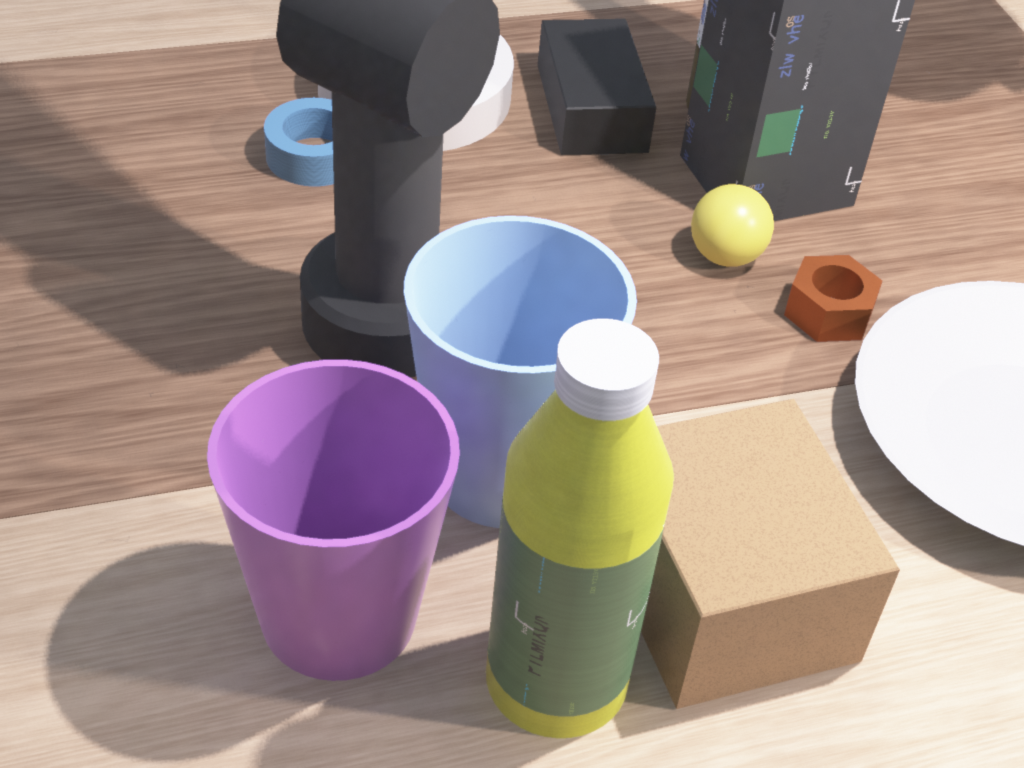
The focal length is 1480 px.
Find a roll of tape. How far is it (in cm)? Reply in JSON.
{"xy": [298, 155], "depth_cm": 74.2}
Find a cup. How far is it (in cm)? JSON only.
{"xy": [504, 319], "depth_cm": 61.3}
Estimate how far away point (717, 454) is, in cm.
56.4
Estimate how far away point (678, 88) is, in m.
0.838
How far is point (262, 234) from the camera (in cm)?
72.6
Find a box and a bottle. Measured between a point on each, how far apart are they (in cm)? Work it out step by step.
Box: pixel (595, 87), depth ~ 77.9 cm
Bottle: pixel (579, 536), depth ~ 45.8 cm
Gap in the image plane ~ 20.4 cm
Depth gap = 77.9 - 45.8 = 32.1 cm
Straight-line distance = sqrt(gap in the image plane**2 + depth gap**2) = sqrt(20.4**2 + 32.1**2) = 38.0 cm
